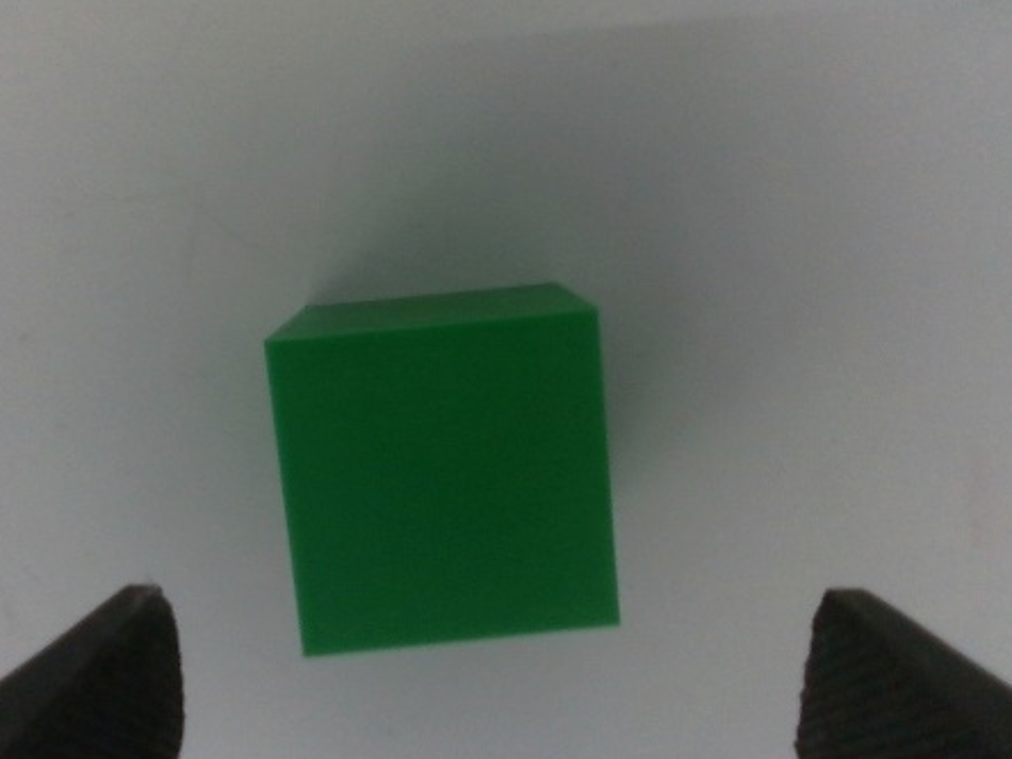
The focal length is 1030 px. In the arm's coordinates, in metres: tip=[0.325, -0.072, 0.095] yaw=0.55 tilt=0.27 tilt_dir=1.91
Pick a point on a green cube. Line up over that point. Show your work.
Green cube: at (436, 388)
Where the gripper would land: (466, 589)
Gap right in the picture ~ -0.005 m
Gap up in the picture ~ 0.030 m
Picture right, in the arm's axes = (cos(yaw), sin(yaw)) = (cos(0.55), sin(0.55)) = (0.853, 0.523)
Picture up, in the arm's axes = (-sin(yaw), cos(yaw)) = (-0.523, 0.853)
Move = gap right * picture right + gap up * picture up = -0.005 * (0.853, 0.523) + 0.030 * (-0.523, 0.853) = (-0.020, 0.023) m
Goal = tip + move = (0.325, -0.072) + (-0.020, 0.023) = (0.305, -0.049) m
Distance to move = sqrt((-0.020)**2 + 0.023**2) = 0.030 m
Already lined up (within 0.02 m)? 0.030 >= 0.02, so no
